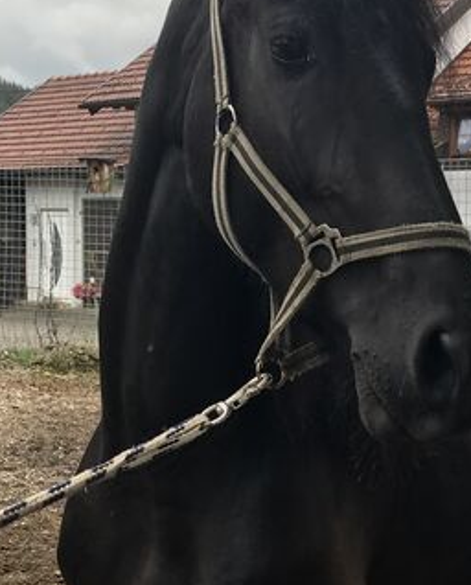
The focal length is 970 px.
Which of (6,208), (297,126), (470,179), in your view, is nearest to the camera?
(297,126)

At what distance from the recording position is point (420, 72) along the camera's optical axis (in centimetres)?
141

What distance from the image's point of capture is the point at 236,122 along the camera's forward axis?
1.41 meters

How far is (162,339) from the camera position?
1.70 meters

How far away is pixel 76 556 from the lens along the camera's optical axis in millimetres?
1924

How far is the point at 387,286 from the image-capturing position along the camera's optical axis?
1.26 metres

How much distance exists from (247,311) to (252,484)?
0.98ft

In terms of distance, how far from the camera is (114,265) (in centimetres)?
180

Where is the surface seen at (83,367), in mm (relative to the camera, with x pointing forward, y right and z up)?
(9863, -1559, -764)

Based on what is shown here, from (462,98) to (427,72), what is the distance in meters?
0.48

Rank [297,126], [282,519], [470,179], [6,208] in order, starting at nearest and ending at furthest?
[297,126] < [282,519] < [470,179] < [6,208]

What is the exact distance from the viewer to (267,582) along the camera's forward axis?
1.57 meters

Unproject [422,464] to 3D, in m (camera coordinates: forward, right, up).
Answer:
(1.83, 0.35, -0.32)

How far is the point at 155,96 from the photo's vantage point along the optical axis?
66.8 inches

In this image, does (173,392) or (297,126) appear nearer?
(297,126)

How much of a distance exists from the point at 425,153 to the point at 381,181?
0.09m

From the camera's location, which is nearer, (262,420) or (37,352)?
(262,420)

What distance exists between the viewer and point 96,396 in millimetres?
8533

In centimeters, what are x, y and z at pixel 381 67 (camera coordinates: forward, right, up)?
(132, 20, 31)

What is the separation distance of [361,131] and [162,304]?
0.54 metres

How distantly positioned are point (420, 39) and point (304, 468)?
71 centimetres

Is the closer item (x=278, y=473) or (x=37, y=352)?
(x=278, y=473)

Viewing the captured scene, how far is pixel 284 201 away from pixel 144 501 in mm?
689
